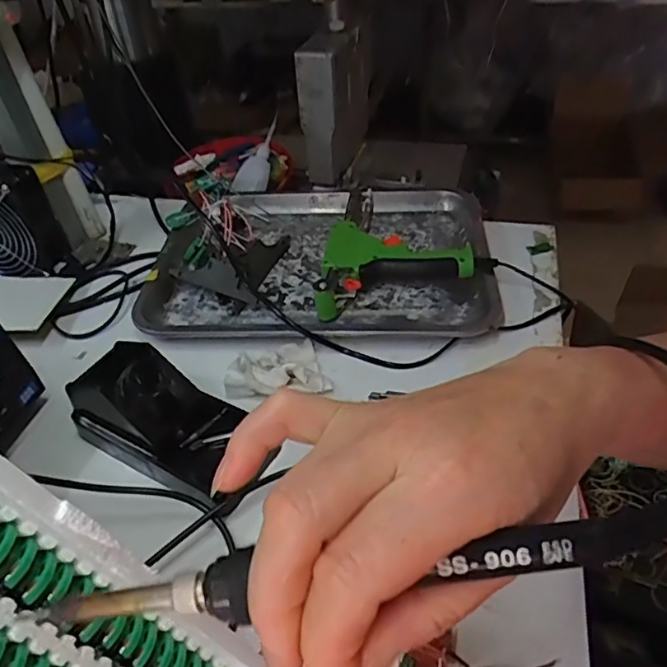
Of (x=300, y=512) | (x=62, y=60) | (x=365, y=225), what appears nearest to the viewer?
(x=300, y=512)

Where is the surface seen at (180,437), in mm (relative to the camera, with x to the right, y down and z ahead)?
(-116, 79, 435)

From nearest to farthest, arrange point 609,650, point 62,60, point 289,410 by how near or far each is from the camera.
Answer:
point 289,410 → point 609,650 → point 62,60

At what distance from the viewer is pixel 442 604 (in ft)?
0.562

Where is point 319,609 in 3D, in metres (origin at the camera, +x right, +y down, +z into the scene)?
(-0.004, 0.074, 0.153)

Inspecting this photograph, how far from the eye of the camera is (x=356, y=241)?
22.89 inches

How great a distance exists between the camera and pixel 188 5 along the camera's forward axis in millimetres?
2185

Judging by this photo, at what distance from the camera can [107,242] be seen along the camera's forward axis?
2.191ft

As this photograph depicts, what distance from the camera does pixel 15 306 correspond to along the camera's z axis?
0.554m

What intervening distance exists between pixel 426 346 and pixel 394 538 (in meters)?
0.357

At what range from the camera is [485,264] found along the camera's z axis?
55.2cm

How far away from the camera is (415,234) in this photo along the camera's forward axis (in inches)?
25.28

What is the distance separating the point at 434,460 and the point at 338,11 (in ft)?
2.159

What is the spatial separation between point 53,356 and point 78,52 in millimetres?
454

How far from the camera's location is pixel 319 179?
0.770 m

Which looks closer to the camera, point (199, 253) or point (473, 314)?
point (473, 314)

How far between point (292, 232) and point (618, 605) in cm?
51.1

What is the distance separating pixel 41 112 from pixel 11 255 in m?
0.151

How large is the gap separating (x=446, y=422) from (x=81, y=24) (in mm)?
774

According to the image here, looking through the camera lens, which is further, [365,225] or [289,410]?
[365,225]

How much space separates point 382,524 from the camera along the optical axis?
15.8cm

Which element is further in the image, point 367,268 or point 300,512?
point 367,268

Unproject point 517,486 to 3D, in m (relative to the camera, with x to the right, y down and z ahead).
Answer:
(0.055, 0.045, 0.170)
